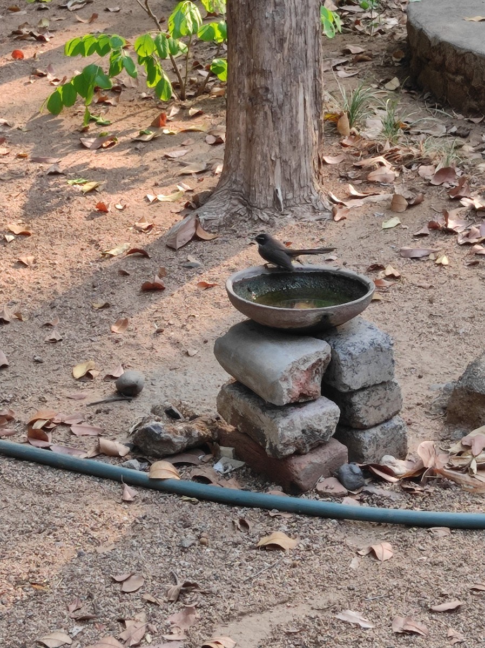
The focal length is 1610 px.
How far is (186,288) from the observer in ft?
33.1

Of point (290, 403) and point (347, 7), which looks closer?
point (290, 403)

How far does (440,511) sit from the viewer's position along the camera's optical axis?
6.05 meters

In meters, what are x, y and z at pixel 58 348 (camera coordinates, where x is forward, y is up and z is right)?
(9.11, -0.14, -1.04)

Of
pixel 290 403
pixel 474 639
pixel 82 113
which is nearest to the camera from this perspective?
pixel 474 639

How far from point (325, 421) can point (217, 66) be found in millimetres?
7435

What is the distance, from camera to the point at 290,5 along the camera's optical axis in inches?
403

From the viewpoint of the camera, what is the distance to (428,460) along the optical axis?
21.4 feet

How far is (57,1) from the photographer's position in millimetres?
17812

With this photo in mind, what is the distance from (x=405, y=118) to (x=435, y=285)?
3873mm

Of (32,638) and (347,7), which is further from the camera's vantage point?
(347,7)

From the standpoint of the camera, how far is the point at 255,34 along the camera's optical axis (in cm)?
1030

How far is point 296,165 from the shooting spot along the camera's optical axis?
10930mm

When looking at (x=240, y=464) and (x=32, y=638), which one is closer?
(x=32, y=638)

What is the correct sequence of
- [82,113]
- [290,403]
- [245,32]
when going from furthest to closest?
[82,113]
[245,32]
[290,403]

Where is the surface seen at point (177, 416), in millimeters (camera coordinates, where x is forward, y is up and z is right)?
(7453, -426, -298)

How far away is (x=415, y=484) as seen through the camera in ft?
21.0

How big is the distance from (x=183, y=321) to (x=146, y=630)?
4.58 m

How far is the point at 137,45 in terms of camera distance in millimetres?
12062

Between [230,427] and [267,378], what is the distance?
1.02 meters

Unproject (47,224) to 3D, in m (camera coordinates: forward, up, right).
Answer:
(11.51, 0.71, -1.39)

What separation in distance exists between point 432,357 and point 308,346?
242 centimetres

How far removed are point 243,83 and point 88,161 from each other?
266cm
